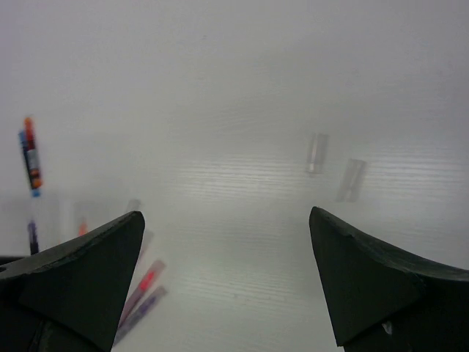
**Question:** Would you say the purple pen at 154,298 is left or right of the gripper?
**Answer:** left

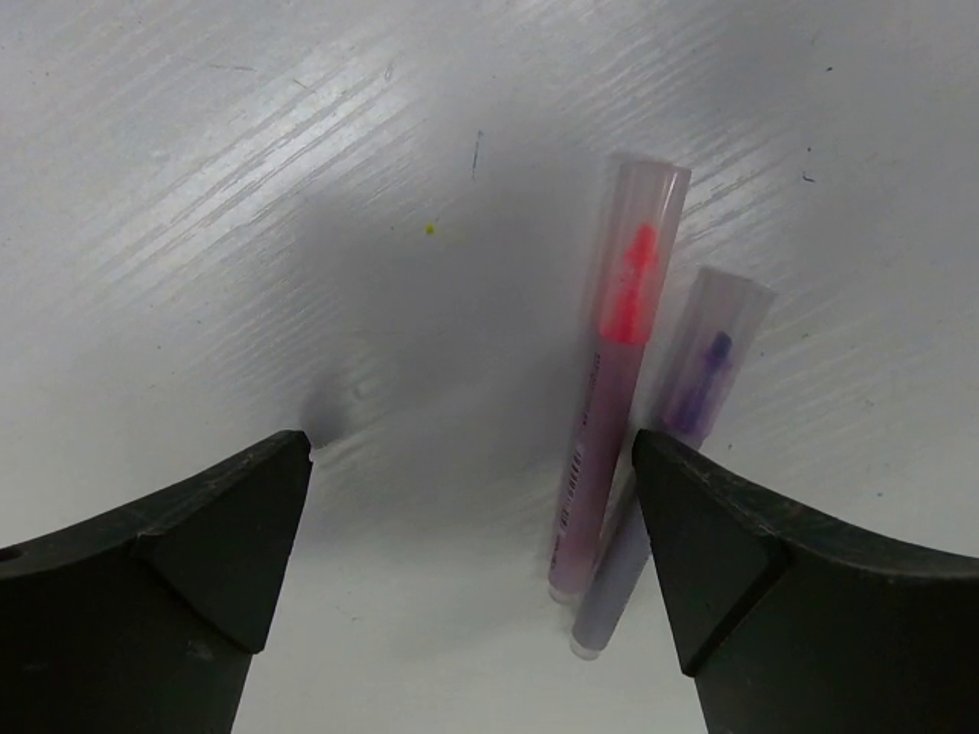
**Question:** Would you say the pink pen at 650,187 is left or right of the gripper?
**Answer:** right

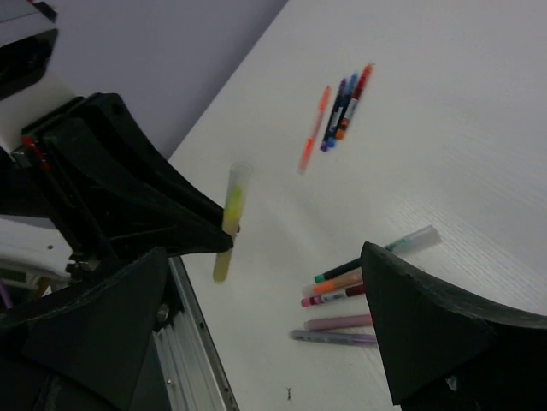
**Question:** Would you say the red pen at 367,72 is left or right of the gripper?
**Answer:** right

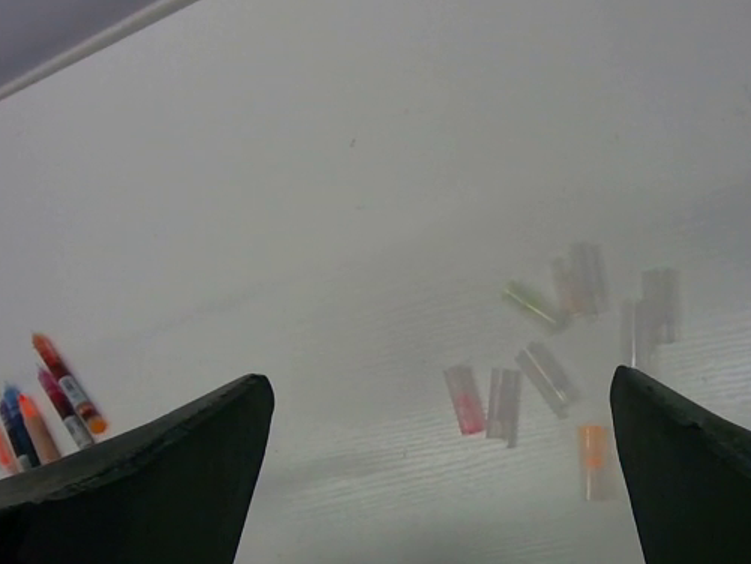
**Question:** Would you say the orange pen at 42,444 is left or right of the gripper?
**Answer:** left

